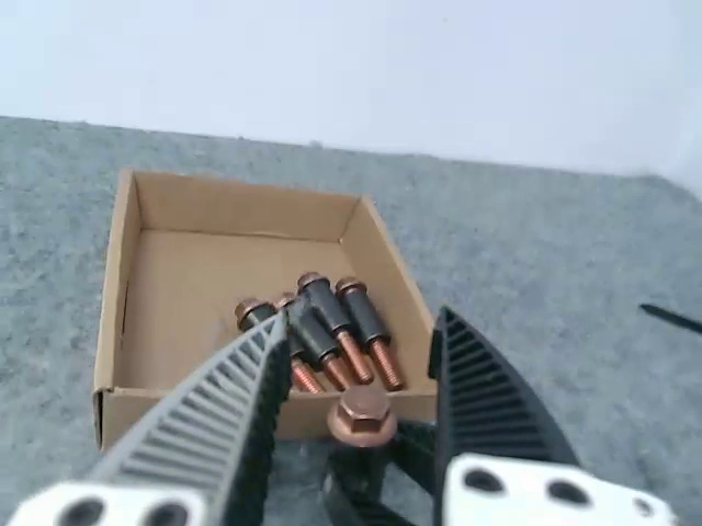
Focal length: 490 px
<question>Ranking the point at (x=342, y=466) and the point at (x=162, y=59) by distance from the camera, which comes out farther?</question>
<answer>The point at (x=162, y=59).</answer>
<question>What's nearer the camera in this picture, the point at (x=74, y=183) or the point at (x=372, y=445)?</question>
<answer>The point at (x=372, y=445).</answer>
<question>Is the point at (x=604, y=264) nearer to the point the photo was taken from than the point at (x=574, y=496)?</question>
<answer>No.</answer>
